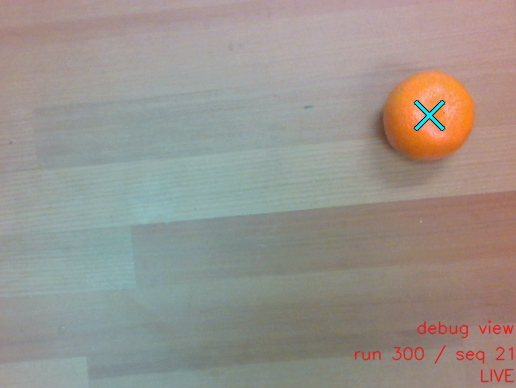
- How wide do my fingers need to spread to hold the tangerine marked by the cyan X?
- 53 millimetres
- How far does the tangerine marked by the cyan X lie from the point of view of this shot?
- 389 millimetres
